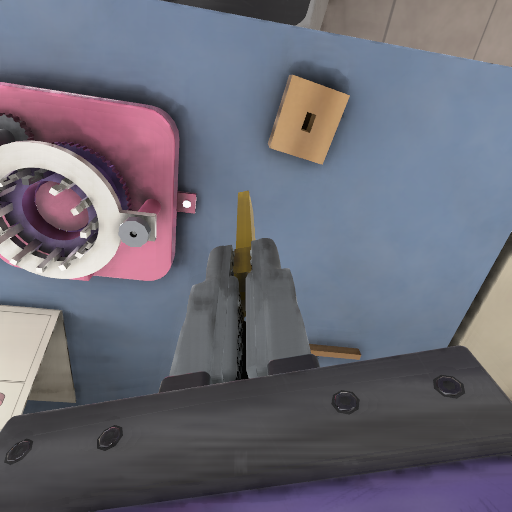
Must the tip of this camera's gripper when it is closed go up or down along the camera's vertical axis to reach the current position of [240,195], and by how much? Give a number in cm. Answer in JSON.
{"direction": "up", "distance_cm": 4.8}

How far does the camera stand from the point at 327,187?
391 mm

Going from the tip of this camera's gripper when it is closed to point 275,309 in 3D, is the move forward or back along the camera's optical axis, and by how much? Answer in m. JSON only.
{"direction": "back", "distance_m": 0.055}

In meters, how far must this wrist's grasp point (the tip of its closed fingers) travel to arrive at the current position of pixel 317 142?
0.235

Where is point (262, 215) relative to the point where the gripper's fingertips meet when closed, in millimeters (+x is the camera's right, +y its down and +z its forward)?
(12, -56, 251)

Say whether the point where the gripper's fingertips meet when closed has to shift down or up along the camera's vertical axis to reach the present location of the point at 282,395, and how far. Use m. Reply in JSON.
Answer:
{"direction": "down", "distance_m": 0.020}

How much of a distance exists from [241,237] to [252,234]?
1.0cm

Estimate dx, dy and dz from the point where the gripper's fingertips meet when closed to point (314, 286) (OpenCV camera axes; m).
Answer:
(0.086, 0.037, 0.304)

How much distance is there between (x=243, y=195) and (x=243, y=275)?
0.359 ft

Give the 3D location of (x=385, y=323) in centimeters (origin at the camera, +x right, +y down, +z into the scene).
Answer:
(19.5, 10.2, 49.5)

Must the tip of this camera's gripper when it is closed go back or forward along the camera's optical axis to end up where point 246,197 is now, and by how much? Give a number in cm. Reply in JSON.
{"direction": "forward", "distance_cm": 7.0}

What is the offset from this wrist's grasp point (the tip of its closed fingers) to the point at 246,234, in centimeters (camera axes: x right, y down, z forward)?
(-0.1, -1.7, 1.6)

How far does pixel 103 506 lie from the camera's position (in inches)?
2.03

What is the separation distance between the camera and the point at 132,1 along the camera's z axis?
11.83 inches

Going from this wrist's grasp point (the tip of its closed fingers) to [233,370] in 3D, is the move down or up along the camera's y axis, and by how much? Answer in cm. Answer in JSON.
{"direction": "down", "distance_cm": 2.4}

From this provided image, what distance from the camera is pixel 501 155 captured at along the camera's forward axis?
38.2cm

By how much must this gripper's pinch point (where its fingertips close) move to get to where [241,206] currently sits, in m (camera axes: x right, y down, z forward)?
(-0.005, -0.037, 0.056)

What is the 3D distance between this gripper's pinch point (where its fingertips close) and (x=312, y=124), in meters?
0.237

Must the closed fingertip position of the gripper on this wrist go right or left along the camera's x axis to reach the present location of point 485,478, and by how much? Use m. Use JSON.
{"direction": "right", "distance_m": 0.034}
